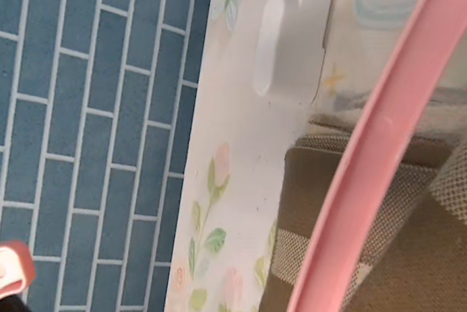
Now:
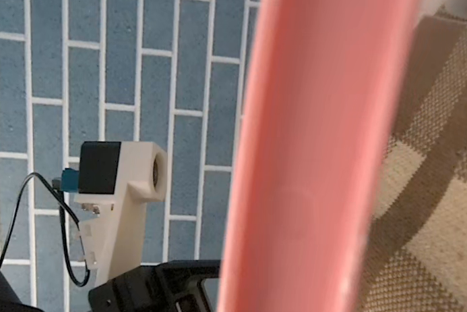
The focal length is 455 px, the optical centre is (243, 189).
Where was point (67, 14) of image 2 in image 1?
out of view
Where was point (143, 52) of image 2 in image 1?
[17, 96]
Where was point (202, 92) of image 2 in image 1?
[76, 140]
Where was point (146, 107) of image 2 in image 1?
[17, 150]
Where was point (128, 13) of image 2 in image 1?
[5, 59]
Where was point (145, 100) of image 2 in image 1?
[16, 142]
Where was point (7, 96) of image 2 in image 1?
out of view
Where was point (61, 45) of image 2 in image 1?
out of view
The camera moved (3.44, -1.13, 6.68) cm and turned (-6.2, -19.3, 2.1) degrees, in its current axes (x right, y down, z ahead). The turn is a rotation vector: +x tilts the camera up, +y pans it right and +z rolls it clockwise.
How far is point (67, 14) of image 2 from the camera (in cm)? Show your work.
Same point in image 1: out of view, so can't triangulate
Depth by eye ≈ 51.0 cm
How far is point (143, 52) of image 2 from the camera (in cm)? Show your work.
Same point in image 1: (17, 96)
Lens distortion: small, but non-square pixels can throw off triangulation
Depth by eye ≈ 53.3 cm
